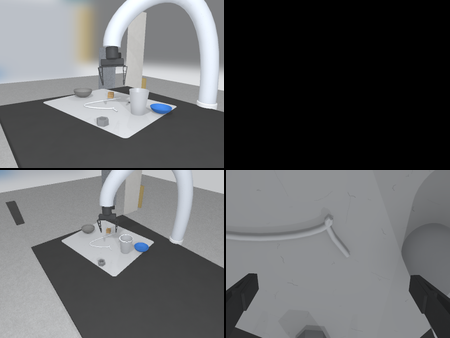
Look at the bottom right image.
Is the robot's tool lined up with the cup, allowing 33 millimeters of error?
nope
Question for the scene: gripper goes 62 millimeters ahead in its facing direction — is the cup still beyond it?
nope
